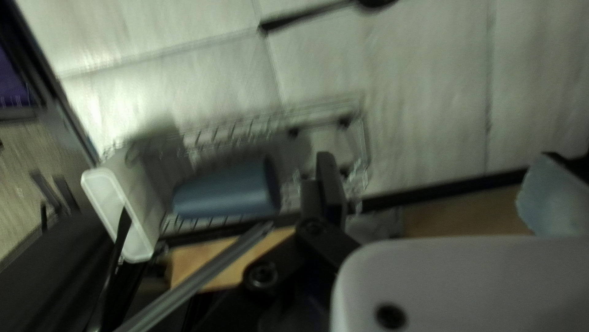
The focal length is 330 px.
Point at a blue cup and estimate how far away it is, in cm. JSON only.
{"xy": [238, 190], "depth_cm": 48.8}
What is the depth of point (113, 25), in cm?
46.1
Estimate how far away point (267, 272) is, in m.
0.10
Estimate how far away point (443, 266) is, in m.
0.08
